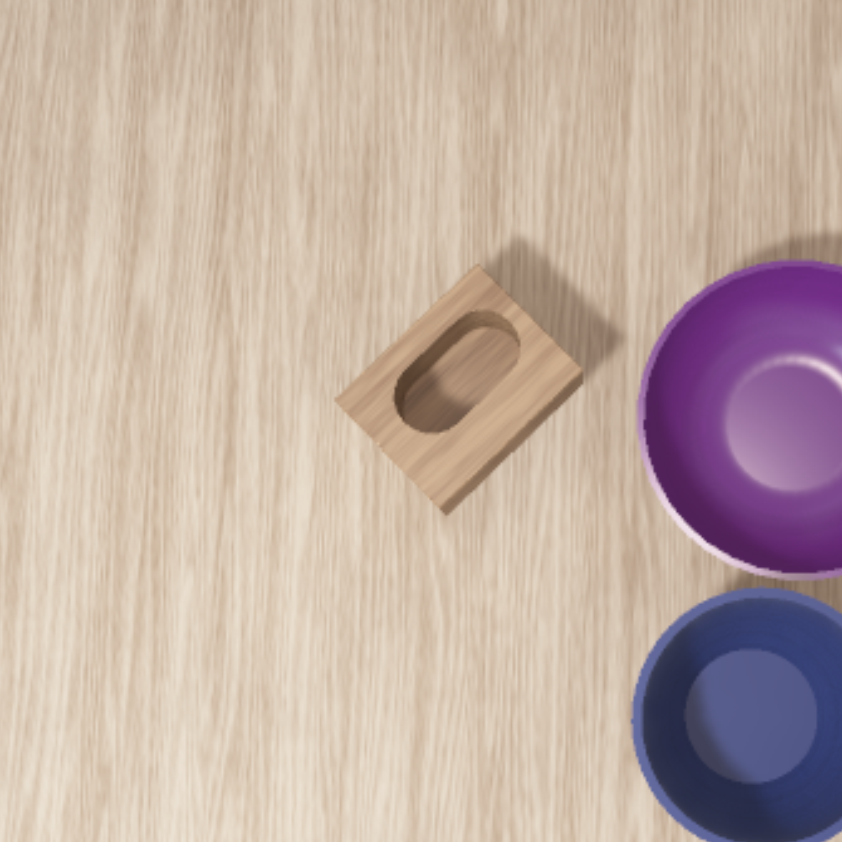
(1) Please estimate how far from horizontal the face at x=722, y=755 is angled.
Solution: 1°
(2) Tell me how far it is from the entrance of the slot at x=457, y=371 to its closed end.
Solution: 4.0 centimetres
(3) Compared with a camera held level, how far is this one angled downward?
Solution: 81°
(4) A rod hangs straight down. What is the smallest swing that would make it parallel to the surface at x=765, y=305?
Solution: 44°
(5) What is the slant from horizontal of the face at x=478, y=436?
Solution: 0°
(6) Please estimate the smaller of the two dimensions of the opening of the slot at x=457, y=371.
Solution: 3.3 centimetres
